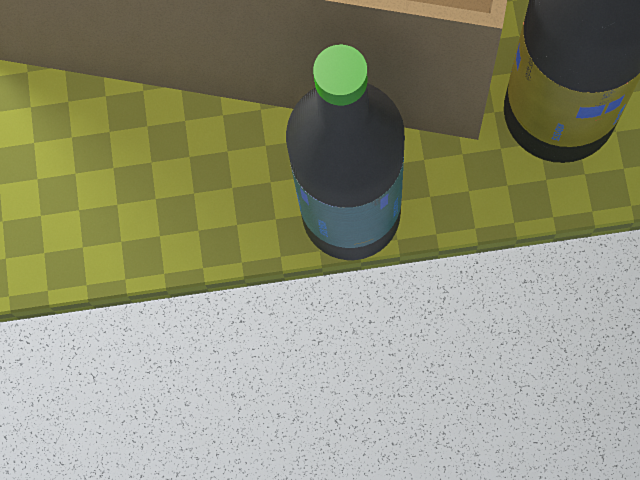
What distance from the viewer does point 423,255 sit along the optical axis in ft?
3.499

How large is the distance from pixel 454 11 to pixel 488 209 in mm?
233

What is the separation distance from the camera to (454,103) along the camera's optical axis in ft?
3.314

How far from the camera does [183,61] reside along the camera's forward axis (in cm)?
103.3

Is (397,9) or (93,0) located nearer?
(397,9)

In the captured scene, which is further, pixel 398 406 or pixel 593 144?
pixel 398 406

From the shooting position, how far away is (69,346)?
2.006m

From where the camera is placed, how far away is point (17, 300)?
1.062 m

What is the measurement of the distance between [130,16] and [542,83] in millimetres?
287

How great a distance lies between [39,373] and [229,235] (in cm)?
100.7

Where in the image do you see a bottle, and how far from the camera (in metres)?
(347, 158), 0.853 metres

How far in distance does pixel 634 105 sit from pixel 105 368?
1.108 m

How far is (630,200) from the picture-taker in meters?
1.061

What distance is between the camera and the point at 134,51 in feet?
3.388

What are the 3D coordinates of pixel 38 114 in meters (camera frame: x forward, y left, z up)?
(1.099, 0.222, 0.099)

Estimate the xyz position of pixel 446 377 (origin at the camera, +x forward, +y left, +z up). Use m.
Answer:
(1.972, -0.179, -0.195)

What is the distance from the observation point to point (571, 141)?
102.0 centimetres
